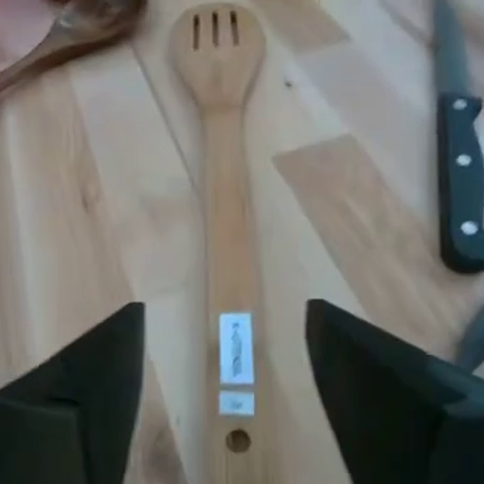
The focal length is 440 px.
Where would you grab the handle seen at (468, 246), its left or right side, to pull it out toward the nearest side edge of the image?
right
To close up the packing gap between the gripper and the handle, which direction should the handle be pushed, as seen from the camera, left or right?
left
